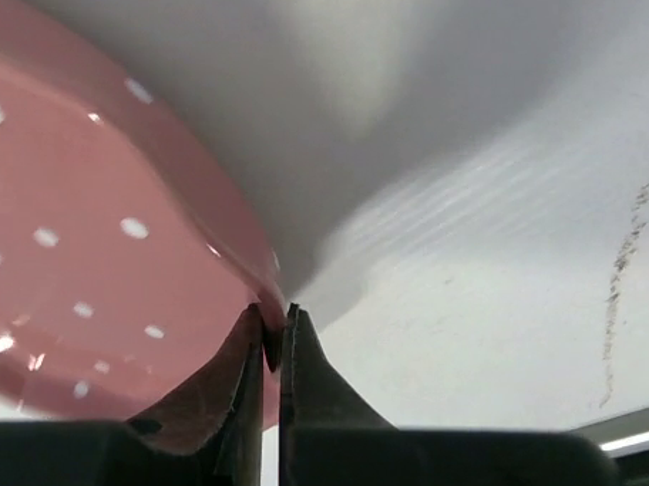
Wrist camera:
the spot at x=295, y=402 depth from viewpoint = 85 mm
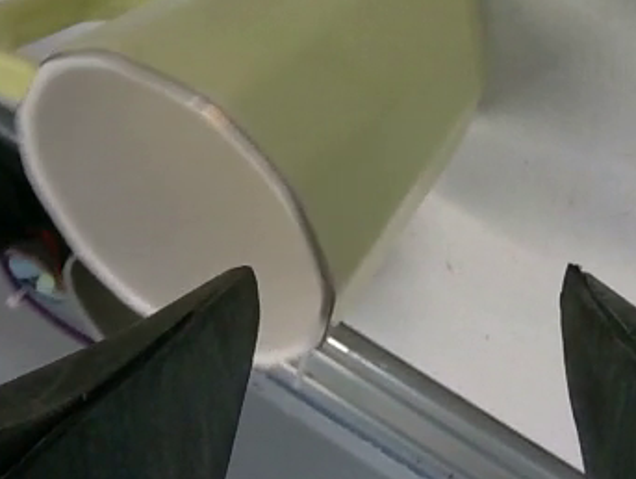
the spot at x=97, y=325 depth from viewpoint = 306 mm
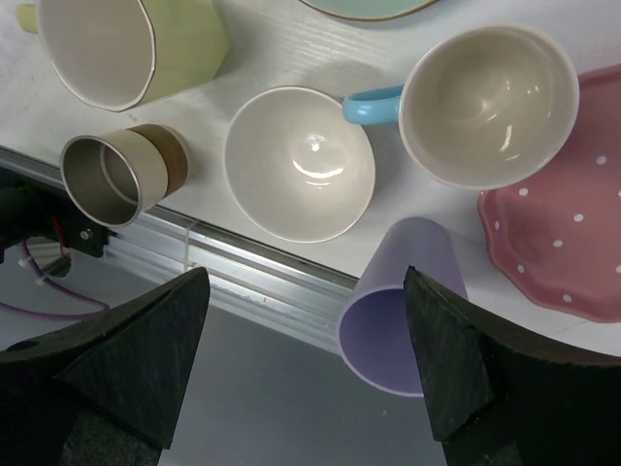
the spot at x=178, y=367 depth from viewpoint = 119 mm
